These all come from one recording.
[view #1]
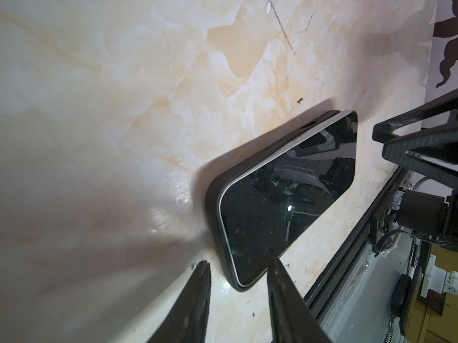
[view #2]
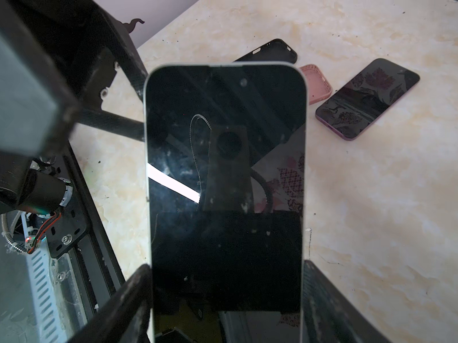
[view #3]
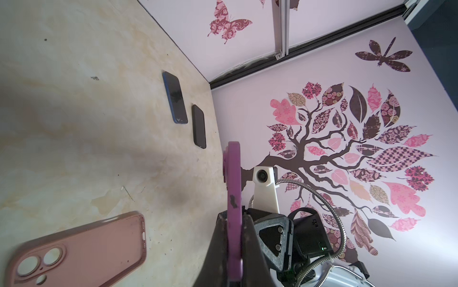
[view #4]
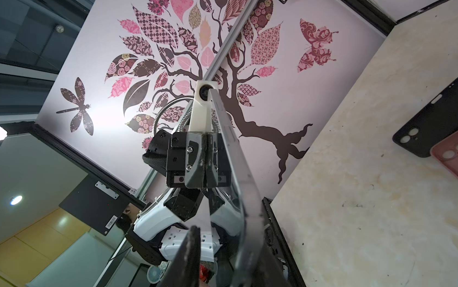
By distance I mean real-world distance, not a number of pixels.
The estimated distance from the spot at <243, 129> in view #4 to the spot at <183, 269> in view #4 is 26.3in.
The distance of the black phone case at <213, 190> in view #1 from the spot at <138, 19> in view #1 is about 2.9in.
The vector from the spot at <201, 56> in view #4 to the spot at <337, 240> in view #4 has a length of 25.3in.
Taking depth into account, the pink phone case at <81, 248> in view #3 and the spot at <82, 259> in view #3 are 0.5in apart.
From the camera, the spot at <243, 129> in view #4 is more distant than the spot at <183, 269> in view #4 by 25.9in.
